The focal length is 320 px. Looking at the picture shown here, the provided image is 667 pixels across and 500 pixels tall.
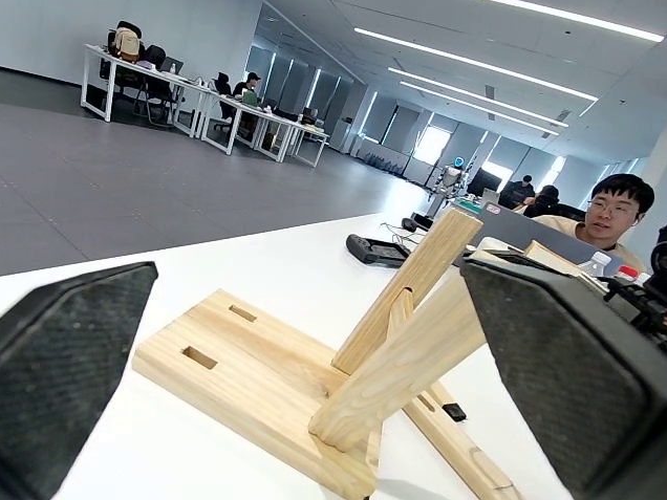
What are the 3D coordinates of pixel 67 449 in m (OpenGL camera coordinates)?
(-0.060, -0.045, -0.068)

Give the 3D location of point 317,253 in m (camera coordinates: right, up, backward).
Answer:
(-0.035, -0.006, -0.666)

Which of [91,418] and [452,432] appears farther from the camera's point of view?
[452,432]

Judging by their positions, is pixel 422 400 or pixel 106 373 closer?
pixel 106 373

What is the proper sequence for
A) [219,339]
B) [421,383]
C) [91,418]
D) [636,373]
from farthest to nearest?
1. [219,339]
2. [421,383]
3. [91,418]
4. [636,373]

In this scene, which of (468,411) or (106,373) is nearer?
(106,373)

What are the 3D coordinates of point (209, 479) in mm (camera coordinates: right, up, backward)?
(-80, -148, -200)

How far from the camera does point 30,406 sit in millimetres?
60

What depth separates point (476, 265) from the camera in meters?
0.096

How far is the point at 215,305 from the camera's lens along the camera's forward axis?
1.091 feet

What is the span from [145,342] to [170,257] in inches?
7.11

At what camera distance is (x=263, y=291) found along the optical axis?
426 millimetres

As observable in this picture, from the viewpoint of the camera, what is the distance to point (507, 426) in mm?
386

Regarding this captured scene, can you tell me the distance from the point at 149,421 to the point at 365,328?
7.32 inches

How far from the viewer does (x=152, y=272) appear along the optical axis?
0.328ft

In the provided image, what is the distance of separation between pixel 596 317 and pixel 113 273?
4.44 inches

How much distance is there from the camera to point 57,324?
0.217ft

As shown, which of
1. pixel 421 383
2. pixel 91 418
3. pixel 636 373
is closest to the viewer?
pixel 636 373

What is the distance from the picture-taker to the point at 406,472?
0.267m

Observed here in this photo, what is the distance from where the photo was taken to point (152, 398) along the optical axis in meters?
0.231

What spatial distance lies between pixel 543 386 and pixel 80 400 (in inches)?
4.13

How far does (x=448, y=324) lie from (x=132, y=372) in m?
0.236
